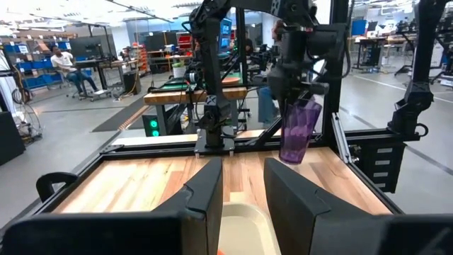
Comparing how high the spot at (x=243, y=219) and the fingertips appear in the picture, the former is lower.
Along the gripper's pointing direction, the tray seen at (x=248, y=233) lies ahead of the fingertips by 233 mm.
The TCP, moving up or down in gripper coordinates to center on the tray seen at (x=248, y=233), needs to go 267 mm down.
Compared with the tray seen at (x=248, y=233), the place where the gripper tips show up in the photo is higher.
